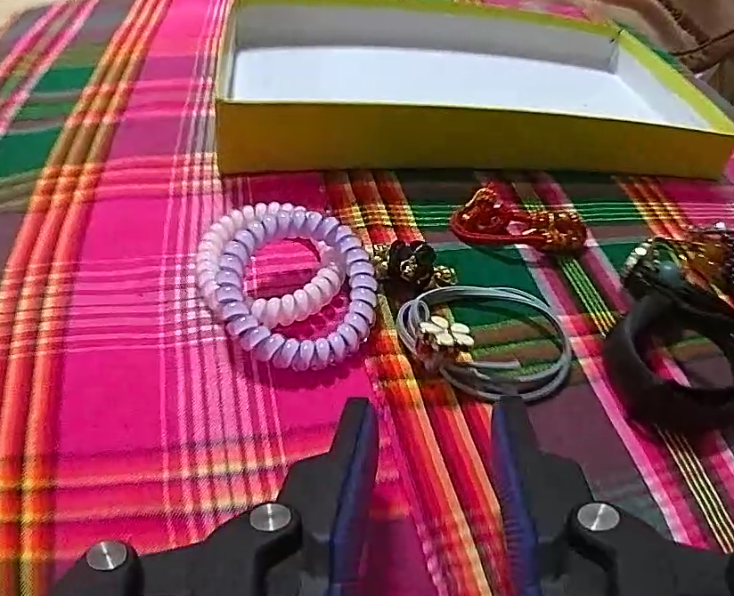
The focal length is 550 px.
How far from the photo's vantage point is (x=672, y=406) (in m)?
0.149

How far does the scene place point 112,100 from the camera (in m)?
0.256

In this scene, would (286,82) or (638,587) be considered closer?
(638,587)

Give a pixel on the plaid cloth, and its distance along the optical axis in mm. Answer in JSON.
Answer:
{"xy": [1, 361], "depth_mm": 147}

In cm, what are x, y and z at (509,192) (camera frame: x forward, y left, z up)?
(23.2, -6.2, 4.7)

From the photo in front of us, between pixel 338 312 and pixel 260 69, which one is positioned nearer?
pixel 338 312

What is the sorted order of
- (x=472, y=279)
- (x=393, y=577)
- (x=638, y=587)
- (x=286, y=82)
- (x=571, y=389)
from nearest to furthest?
(x=638, y=587) → (x=393, y=577) → (x=571, y=389) → (x=472, y=279) → (x=286, y=82)

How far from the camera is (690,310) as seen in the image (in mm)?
174

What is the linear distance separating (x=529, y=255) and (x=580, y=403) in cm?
6.8

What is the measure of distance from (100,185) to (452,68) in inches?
8.60

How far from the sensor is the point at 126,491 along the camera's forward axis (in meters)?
0.128

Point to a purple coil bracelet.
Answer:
[288, 299]

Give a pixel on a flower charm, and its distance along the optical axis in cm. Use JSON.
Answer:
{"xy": [444, 333], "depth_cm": 15.7}

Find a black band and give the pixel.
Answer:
[682,374]

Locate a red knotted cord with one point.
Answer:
(517, 223)

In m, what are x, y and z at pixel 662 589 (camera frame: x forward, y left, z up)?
(0.058, -0.038, -0.040)

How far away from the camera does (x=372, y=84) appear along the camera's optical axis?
286mm

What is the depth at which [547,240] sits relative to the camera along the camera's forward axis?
0.206 m

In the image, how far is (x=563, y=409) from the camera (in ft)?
0.522

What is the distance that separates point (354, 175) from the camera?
22.8 cm

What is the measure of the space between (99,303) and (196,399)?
2.04 inches

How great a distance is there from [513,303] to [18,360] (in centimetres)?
16.9

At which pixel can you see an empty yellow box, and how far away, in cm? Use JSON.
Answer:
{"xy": [473, 148], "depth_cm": 23.1}
